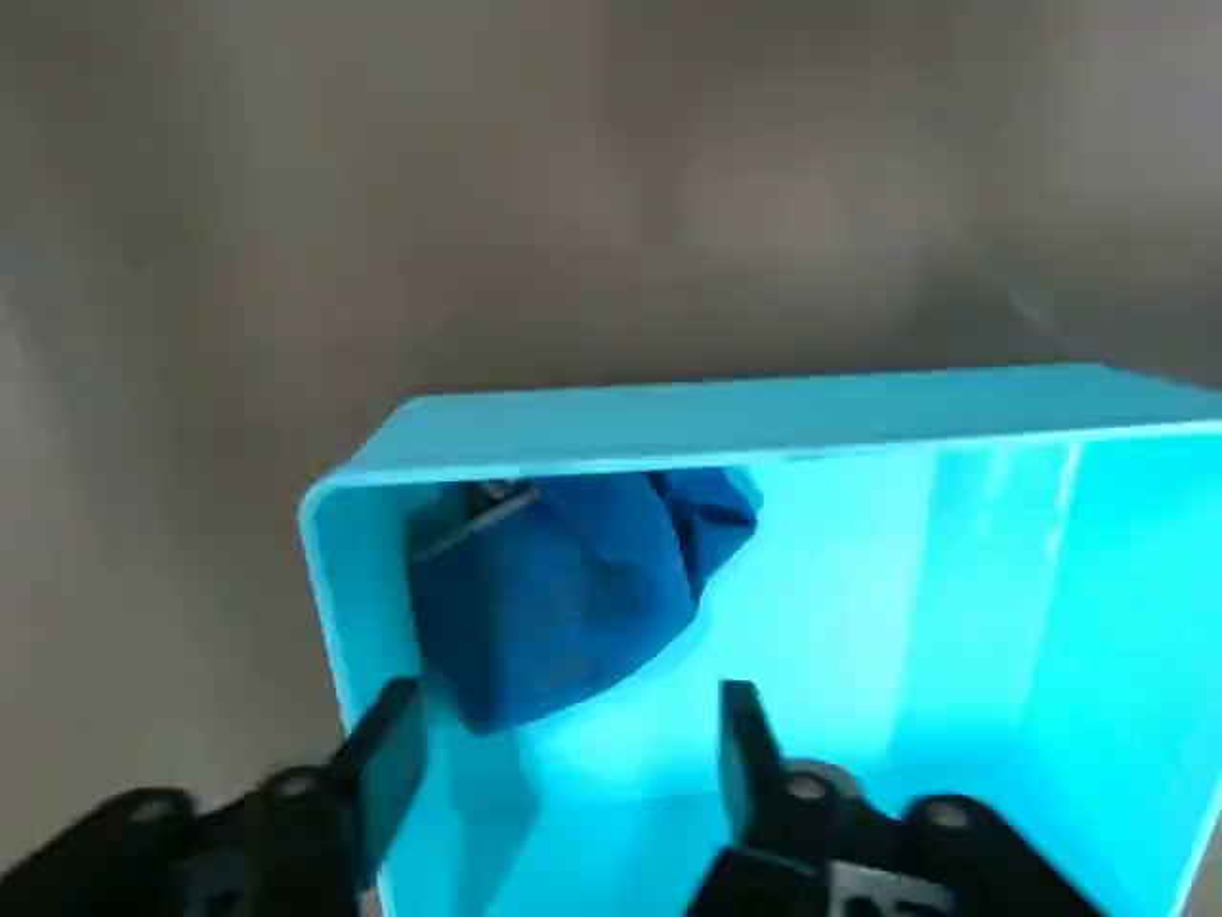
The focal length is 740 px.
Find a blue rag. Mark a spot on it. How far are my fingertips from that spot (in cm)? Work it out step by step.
Where the fingertips would meet: at (575, 709), depth ≈ 15.6 cm
Blue rag: at (569, 581), depth ≈ 30.4 cm
Ahead = object depth - fingertip depth = 30.4 - 15.6 = 14.8 cm
Right of the fingertips ≈ -1.0 cm
Down from the fingertips ≈ -0.5 cm
Straight-line distance = √(ahead² + right² + down²) = √(14.8² + (-1.0)² + (-0.5)²) = 14.8 cm
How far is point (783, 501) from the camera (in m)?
0.322
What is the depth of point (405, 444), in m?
0.216
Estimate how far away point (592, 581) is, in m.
0.306
